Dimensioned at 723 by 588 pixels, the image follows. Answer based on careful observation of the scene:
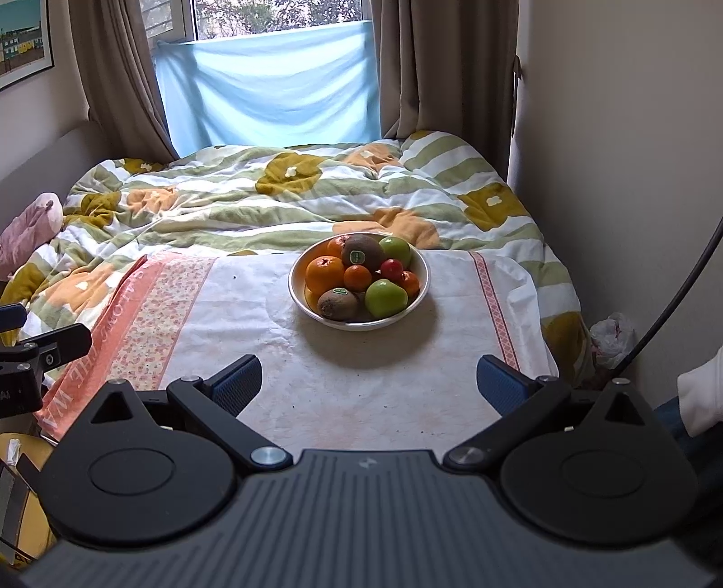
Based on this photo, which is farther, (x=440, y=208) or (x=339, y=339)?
(x=440, y=208)

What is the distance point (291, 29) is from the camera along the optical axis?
1244 mm

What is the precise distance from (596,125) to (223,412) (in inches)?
43.63

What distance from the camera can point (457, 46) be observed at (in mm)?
1082

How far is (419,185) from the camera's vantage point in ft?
3.34

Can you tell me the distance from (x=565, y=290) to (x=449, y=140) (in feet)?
2.48

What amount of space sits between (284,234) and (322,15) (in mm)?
1171

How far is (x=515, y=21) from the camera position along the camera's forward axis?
39.35 inches

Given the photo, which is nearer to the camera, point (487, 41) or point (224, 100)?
point (487, 41)

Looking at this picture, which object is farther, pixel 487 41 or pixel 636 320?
pixel 487 41

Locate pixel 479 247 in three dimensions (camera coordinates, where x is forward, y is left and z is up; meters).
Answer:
(0.844, -0.297, 0.084)

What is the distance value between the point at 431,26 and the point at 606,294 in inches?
44.56

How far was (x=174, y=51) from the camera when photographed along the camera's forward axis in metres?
1.22

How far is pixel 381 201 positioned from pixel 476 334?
25.84 inches

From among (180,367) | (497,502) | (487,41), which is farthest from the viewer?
(487,41)

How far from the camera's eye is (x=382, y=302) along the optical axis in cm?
41.5

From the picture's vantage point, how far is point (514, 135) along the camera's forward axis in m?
1.34

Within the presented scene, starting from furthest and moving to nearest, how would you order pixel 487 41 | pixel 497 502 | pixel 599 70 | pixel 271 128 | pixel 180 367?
1. pixel 271 128
2. pixel 487 41
3. pixel 599 70
4. pixel 180 367
5. pixel 497 502

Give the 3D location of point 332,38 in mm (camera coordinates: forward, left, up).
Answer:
(1276, 154, 1125)

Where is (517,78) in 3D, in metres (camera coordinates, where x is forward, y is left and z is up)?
(1.168, -0.658, 0.874)

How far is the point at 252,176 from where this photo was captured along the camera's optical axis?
117.5 centimetres

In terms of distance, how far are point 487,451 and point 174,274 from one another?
613 millimetres

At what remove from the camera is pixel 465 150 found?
3.750ft
